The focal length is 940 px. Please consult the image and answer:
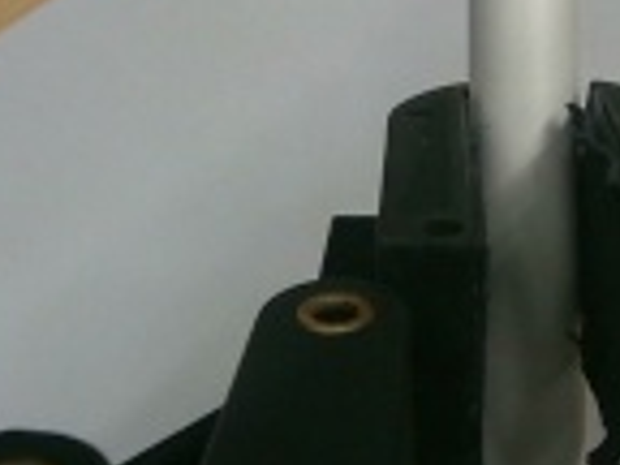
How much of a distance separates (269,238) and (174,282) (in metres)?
0.03

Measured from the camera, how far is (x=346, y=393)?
64 mm

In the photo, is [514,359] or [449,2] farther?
[449,2]

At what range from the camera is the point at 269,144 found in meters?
0.29

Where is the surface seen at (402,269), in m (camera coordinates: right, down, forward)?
(0.008, 0.003, 0.075)

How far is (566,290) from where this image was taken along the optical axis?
9.2 centimetres

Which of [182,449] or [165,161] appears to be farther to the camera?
[165,161]

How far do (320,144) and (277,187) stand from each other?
1.9cm

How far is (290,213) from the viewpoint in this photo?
274mm

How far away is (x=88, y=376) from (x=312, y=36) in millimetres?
125

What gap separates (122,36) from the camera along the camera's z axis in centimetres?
31.3

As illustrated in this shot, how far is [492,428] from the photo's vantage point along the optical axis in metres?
0.09

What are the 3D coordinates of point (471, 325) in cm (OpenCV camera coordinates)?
(1.3, 0.7, 7.6)

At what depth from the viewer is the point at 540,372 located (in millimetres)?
93

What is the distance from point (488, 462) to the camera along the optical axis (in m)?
0.10

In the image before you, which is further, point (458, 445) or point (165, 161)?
point (165, 161)

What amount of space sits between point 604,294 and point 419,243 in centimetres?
2.1

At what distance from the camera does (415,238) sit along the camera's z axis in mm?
75

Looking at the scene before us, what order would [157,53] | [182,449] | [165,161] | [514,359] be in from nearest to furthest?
[182,449], [514,359], [165,161], [157,53]

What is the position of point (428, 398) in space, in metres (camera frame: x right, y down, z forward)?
(0.010, 0.014, 0.078)

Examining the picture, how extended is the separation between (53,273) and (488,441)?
0.20 metres

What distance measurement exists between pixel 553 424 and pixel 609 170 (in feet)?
0.09

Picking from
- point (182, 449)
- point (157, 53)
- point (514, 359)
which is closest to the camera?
point (182, 449)
